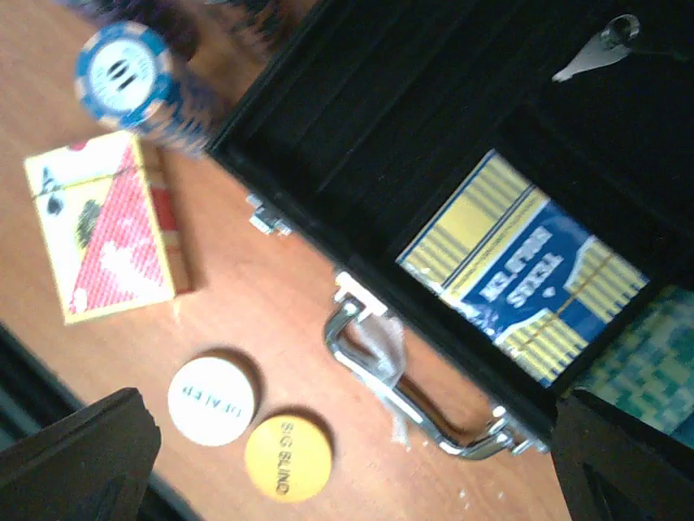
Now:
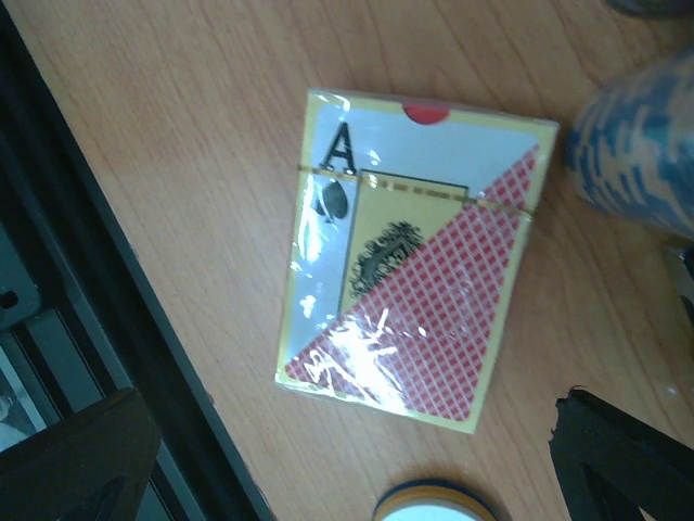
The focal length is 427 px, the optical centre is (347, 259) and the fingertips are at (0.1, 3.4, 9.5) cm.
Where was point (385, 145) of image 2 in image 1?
[66, 168]
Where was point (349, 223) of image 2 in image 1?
[65, 211]
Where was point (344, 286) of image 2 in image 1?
[77, 244]
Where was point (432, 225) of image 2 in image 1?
[102, 194]
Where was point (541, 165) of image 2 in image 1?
[135, 144]
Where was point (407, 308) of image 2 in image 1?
[110, 241]
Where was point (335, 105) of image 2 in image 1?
[38, 160]
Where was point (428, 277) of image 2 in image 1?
[113, 219]
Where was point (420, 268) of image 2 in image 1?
[107, 217]
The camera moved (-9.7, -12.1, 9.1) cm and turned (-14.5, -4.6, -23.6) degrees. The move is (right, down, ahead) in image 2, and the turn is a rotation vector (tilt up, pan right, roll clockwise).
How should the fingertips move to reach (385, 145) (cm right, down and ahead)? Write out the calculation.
In image 1: (66, 168)
Lens distortion: small
Corrected for the turn = (66, 168) rotated by (14.5, 4.6, 23.6) degrees = (167, -55)
Parallax in x = 167 - 385 = -218 px
Pixels from centre = 167 - 347 = -180 px
Depth = (focal length * move right - pixels from centre * move ahead) / parallax = (427 * (-9.7) - (-180) * 9.1) / (-218) = (-4141.9 - (-1638)) / (-218) = -2503.9 / (-218) = 11.5 cm
Right of the camera = (x - centre x) * depth / focal length = (385 - 347) * 11.5 / 427 = 1.0 cm
Down from the camera = (y - centre y) * depth / focal length = (145 - 259) * 11.5 / 427 = -3.1 cm
Offset = (right, down, depth) - fingertips = (1.0, -3.1, 11.5) - (0.1, 3.4, 9.5) = (0.9, -6.5, 2.0) cm
Is that point where the fingertips would close? no
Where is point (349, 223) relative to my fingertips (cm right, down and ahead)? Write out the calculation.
In image 1: (65, 211)
Lens distortion: small
Corrected for the turn = (65, 211) rotated by (14.5, 4.6, 23.6) degrees = (154, -7)
Parallax in y = -7 - 223 = -230 px
Pixels from centre = -7 - 259 = -266 px
Depth = (focal length * move down - pixels from centre * move ahead) / parallax = (427 * (-12.1) - (-266) * 9.1) / (-230) = (-5166.7 - (-2420.6)) / (-230) = -2746.1 / (-230) = 11.9 cm
Right of the camera = (x - centre x) * depth / focal length = (349 - 347) * 11.9 / 427 = 0.1 cm
Down from the camera = (y - centre y) * depth / focal length = (223 - 259) * 11.9 / 427 = -1.0 cm
Offset = (right, down, depth) - fingertips = (0.1, -1.0, 11.9) - (0.1, 3.4, 9.5) = (0.0, -4.4, 2.4) cm
Is that point where the fingertips would close? no
